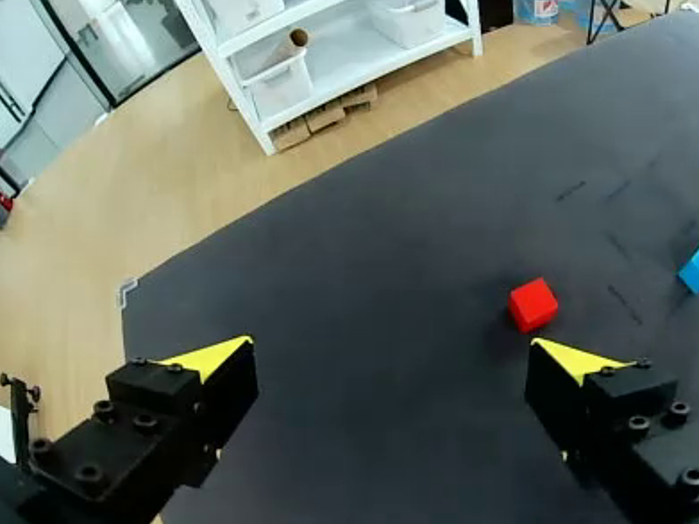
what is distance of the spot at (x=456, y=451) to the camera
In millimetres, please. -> 262mm
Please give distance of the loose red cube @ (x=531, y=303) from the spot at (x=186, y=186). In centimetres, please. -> 169.3cm
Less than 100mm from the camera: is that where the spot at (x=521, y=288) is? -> no
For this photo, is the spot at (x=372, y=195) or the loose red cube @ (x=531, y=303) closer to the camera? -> the loose red cube @ (x=531, y=303)
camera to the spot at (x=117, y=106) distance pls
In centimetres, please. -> 246.1cm
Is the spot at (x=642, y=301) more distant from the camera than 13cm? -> yes
